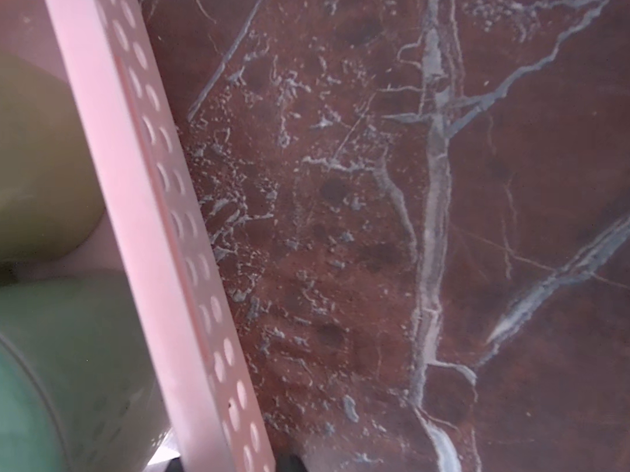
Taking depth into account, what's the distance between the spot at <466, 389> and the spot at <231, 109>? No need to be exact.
5 in

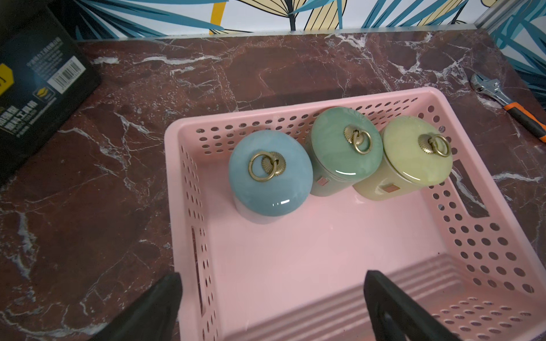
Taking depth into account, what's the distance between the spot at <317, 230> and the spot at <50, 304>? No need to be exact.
12 in

